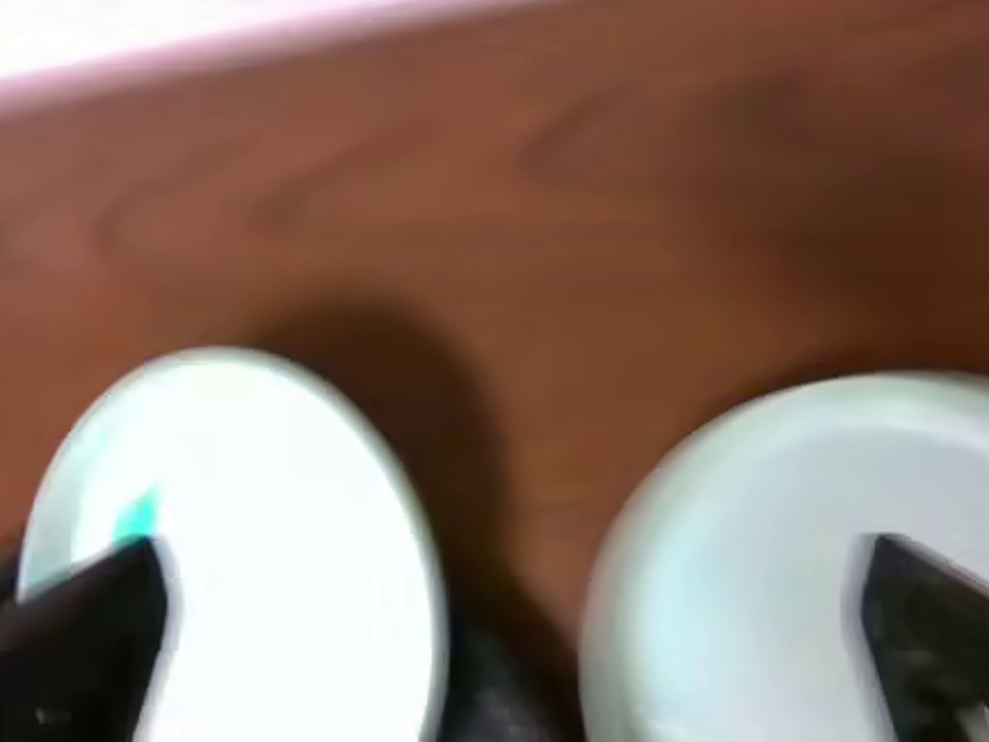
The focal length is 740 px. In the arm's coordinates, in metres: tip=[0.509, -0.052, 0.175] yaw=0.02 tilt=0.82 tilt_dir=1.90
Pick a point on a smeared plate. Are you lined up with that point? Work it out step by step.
Smeared plate: at (236, 537)
Going straight down, the gripper lands at: (661, 595)
Error right in the image ≈ -0.158 m
Error up in the image ≈ 0.020 m
Image right, in the arm's axes = (cos(yaw), sin(yaw)) = (cos(0.02), sin(0.02)) = (1.000, 0.020)
Image up, in the arm's axes = (-sin(yaw), cos(yaw)) = (-0.020, 1.000)
Move = error right · image right + error up · image up = -0.158 · (1.000, 0.020) + 0.020 · (-0.020, 1.000) = (-0.158, 0.017) m
Goal = tip + move = (0.509, -0.052) + (-0.158, 0.017) = (0.351, -0.035) m
Distance to move = √((-0.158)² + 0.017²) = 0.159 m
Lined up (within 0.02 m)? 0.159 ≥ 0.02, so no
